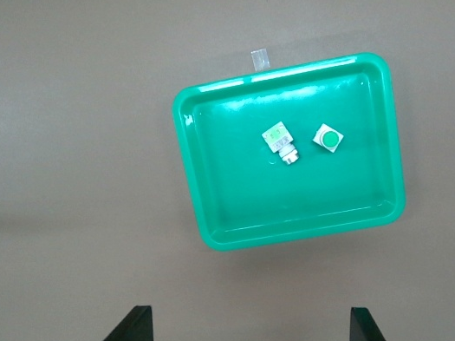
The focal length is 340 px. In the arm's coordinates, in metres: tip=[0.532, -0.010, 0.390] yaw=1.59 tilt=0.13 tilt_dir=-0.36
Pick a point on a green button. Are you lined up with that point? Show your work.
Green button: pixel (329, 140)
Spot straight below the gripper: (278, 176)
Offset right in the image ~ 0.080 m
Offset up in the image ~ 0.058 m
Image right, in the arm's axes = (cos(yaw), sin(yaw)) = (cos(1.59), sin(1.59)) = (-0.019, 1.000)
Image up, in the arm's axes = (-sin(yaw), cos(yaw)) = (-1.000, -0.019)
Move = offset right * image right + offset up * image up = 0.080 * (-0.019, 1.000) + 0.058 * (-1.000, -0.019) = (-0.060, 0.079) m
New position = tip + move = (0.532, -0.010) + (-0.060, 0.079) = (0.472, 0.069) m
Length of the move = sqrt((-0.060)**2 + 0.079**2) = 0.099 m
Lined up (within 0.02 m)? 0.099 >= 0.02, so no
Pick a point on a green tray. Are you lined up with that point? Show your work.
Green tray: pixel (255, 200)
Spot straight below the gripper: (278, 176)
Offset right in the image ~ -0.041 m
Offset up in the image ~ -0.041 m
Image right, in the arm's axes = (cos(yaw), sin(yaw)) = (cos(1.59), sin(1.59)) = (-0.019, 1.000)
Image up, in the arm's axes = (-sin(yaw), cos(yaw)) = (-1.000, -0.019)
Move = offset right * image right + offset up * image up = -0.041 * (-0.019, 1.000) + (-0.041) * (-1.000, -0.019) = (0.042, -0.040) m
New position = tip + move = (0.532, -0.010) + (0.042, -0.040) = (0.574, -0.050) m
Length of the move = sqrt(0.042**2 + (-0.040)**2) = 0.058 m
Lined up (within 0.02 m)? 0.058 >= 0.02, so no
